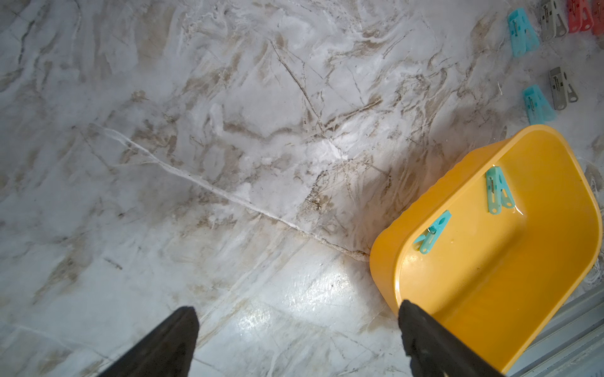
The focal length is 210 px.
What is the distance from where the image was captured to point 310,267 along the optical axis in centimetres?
23.1

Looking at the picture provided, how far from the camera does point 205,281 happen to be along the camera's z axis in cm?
21.0

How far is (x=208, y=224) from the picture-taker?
8.28 inches

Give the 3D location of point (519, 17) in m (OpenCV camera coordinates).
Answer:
(0.288, -0.218, 0.278)

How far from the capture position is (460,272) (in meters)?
0.269

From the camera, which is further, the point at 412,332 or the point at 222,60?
the point at 222,60

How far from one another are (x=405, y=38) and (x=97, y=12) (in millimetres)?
316

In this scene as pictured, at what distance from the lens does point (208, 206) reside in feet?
0.690

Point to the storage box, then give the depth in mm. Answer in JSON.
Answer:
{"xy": [490, 277], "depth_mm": 276}

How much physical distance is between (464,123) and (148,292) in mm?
401

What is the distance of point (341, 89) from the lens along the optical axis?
0.238m

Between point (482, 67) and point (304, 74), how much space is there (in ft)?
0.794

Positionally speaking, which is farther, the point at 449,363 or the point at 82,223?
the point at 82,223

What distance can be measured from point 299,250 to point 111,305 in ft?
0.591

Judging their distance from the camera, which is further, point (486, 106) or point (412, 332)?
point (486, 106)

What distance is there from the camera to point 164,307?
0.203 meters

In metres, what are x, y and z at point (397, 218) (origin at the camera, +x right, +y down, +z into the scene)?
(0.108, 0.024, 0.233)

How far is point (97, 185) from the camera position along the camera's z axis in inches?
7.54
